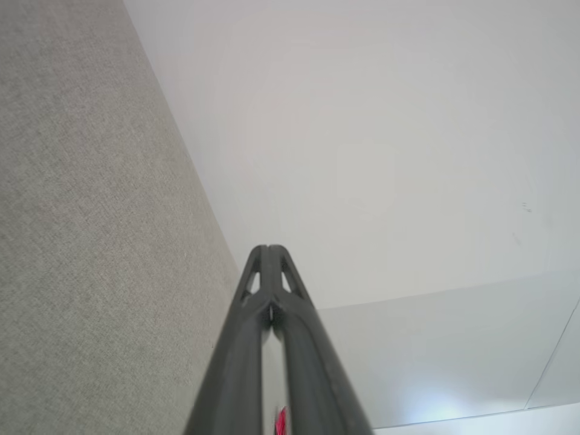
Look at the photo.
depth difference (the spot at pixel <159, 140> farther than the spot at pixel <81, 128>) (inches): 5
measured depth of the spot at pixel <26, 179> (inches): 6
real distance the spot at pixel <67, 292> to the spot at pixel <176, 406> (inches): 6
